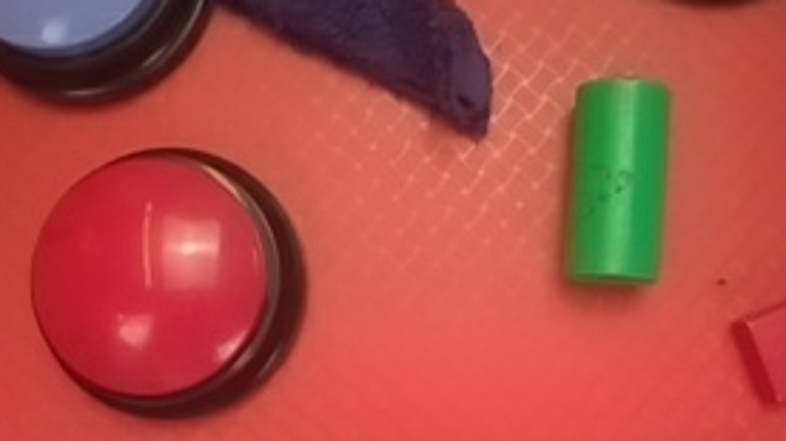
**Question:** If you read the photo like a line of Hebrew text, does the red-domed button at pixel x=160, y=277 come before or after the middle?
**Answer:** after

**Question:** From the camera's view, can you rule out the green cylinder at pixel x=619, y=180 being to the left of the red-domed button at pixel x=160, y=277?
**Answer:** yes

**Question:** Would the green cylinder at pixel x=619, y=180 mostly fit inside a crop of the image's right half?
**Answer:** yes

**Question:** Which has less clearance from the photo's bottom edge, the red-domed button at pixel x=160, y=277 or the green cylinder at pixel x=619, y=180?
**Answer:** the red-domed button

